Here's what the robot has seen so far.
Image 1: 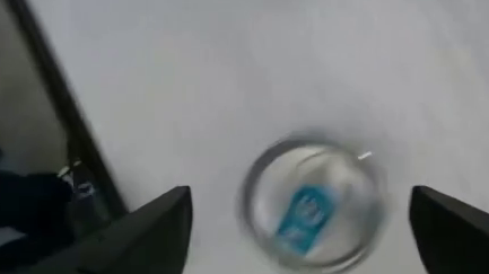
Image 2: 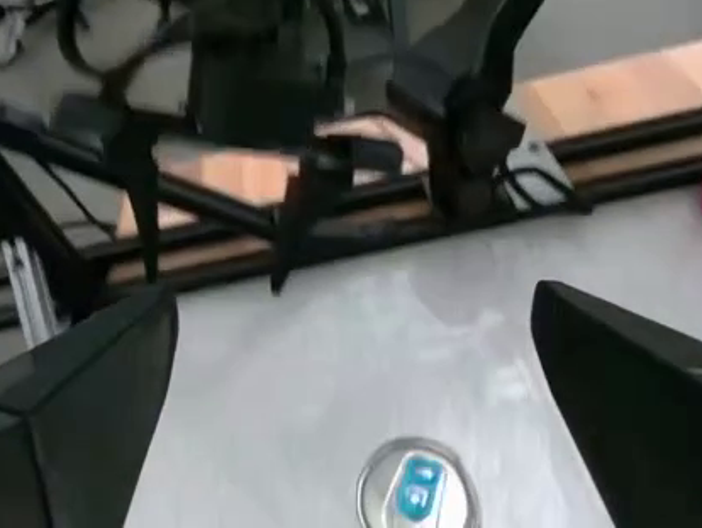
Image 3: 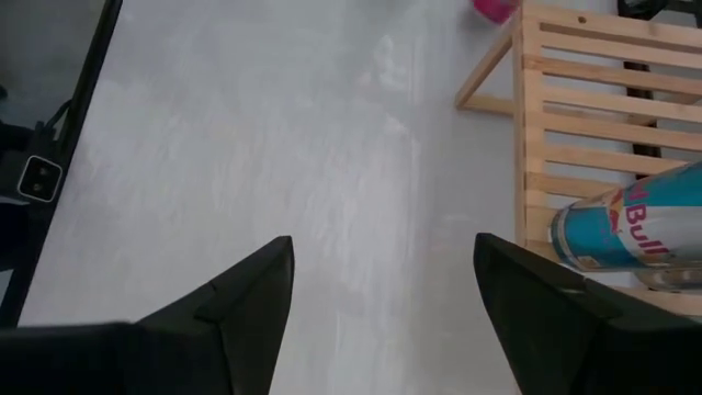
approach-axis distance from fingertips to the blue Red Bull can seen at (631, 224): 8.0 cm.
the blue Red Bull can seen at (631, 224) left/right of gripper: Right.
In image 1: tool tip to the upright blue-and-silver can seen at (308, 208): 16.5 cm.
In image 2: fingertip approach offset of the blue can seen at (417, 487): 8.0 cm.
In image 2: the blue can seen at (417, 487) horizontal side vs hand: Right.
